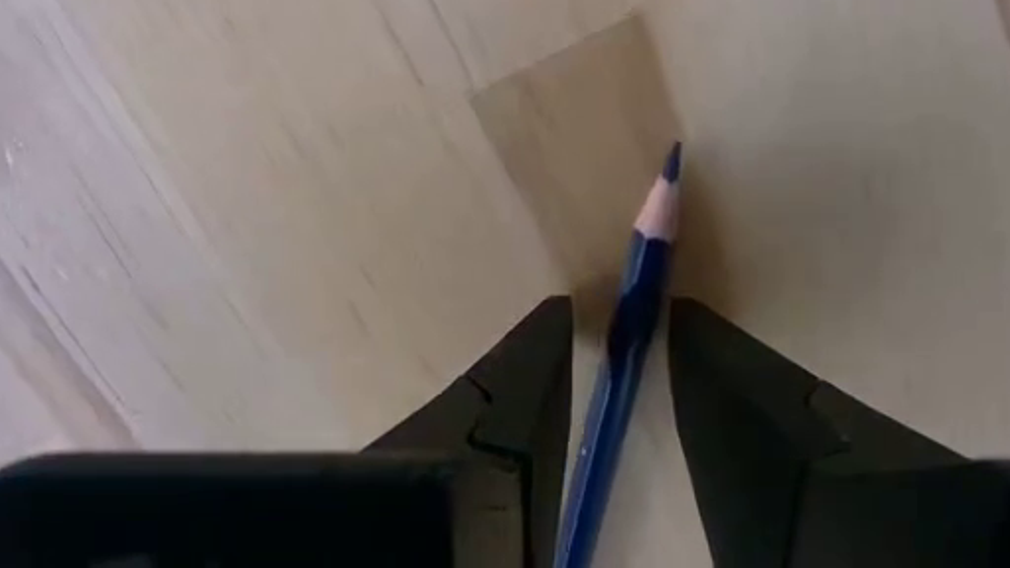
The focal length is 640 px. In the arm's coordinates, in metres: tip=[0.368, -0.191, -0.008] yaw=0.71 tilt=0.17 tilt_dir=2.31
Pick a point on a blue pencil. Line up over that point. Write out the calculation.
Blue pencil: at (632, 284)
Spot straight below the gripper: (631, 329)
Error right in the picture ≈ 0.000 m
Error up in the picture ≈ 0.009 m
Picture right, in the arm's axes = (cos(yaw), sin(yaw)) = (cos(0.71), sin(0.71)) = (0.758, 0.652)
Picture up, in the arm's axes = (-sin(yaw), cos(yaw)) = (-0.652, 0.758)
Move = error right × picture right + error up × picture up = 0.000 × (0.758, 0.652) + 0.009 × (-0.652, 0.758) = (-0.006, 0.007) m
New position = tip + move = (0.368, -0.191) + (-0.006, 0.007) = (0.362, -0.184) m
Length of the move = √((-0.006)² + 0.007²) = 0.009 m
Already lined up (within 0.02 m)? 0.009 < 0.02, so yes
